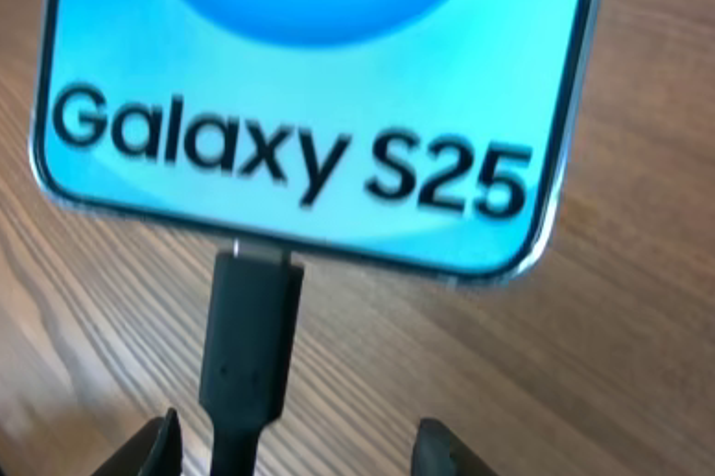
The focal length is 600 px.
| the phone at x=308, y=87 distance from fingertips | 56 mm. |
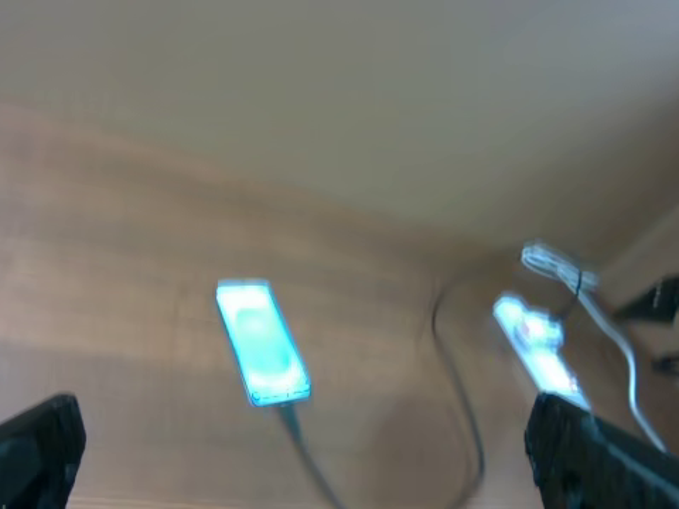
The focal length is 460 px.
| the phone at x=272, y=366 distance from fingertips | 392 mm. |
